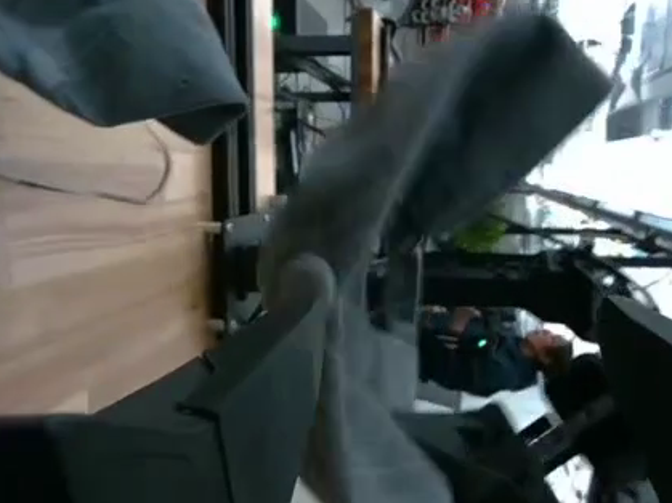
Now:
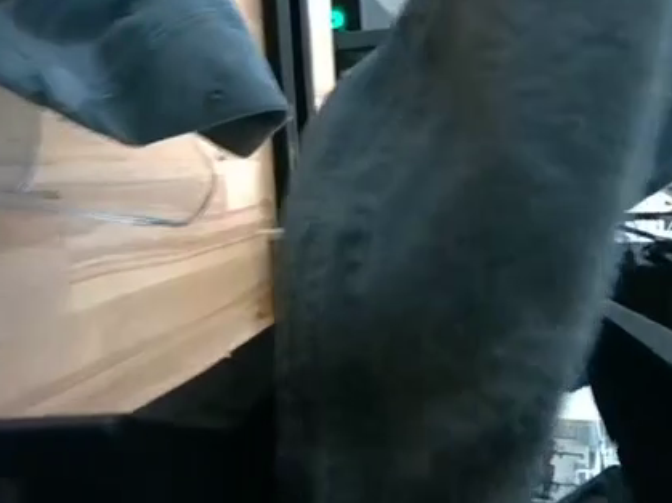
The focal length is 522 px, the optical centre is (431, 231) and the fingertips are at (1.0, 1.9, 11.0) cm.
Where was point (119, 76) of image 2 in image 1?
[86, 60]
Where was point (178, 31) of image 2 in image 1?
[149, 23]
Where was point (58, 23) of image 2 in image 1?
[30, 7]
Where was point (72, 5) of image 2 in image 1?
out of view
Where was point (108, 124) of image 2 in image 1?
[79, 105]
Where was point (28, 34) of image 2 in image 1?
[8, 16]
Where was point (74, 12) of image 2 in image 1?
out of view
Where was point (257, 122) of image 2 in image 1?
[218, 113]
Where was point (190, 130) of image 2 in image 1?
[151, 116]
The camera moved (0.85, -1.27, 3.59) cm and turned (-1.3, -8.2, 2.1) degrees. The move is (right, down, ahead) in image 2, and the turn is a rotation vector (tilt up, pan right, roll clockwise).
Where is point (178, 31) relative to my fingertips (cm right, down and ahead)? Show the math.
In image 1: (149, 23)
Lens distortion: small
Corrected for the turn = (149, 23) rotated by (1.3, 8.2, -2.1) degrees = (230, 32)
Parallax in x = 230 − 178 = 52 px
Pixels from centre = 230 − 431 = -201 px
Depth = (focal length × move right − pixels from centre × move ahead) / parallax = (522 × 0.85 − (-201) × 3.59) / 52 = (443.7 − (-721.59)) / 52 = 1165.29 / 52 = 22.4 cm
Right of the camera ≈ -11.0 cm
Down from the camera ≈ -8.8 cm
From the fingertips = (right, down, depth) − fingertips = (-11.0, -8.8, 22.4) − (1.0, 1.9, 11.0) = (-12.0, -10.7, 11.4) cm
Would closing now pinch that exact spot? no
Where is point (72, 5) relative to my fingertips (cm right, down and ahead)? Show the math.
In image 1: out of view, so can't triangulate
Depth by eye ≈ 21.1 cm
Right of the camera ≈ -14.7 cm
Down from the camera ≈ -9.3 cm
From the fingertips = (right, down, depth) − fingertips = (-14.7, -9.3, 21.1) − (1.0, 1.9, 11.0) = (-15.7, -11.2, 10.1) cm
Would closing now pinch that exact spot? no
